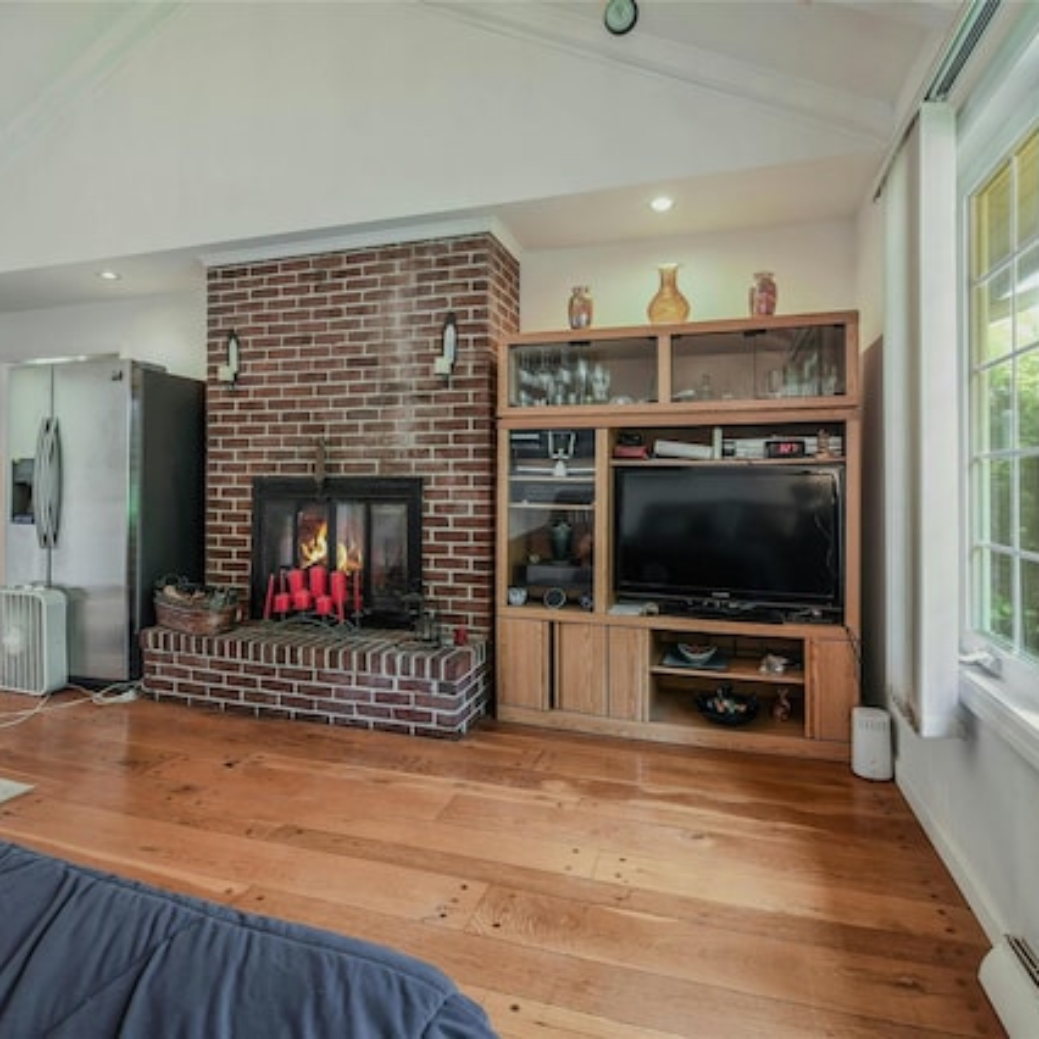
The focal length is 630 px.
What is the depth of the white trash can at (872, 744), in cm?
254.3
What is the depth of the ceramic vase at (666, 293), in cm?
321.3
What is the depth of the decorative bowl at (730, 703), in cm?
290.0
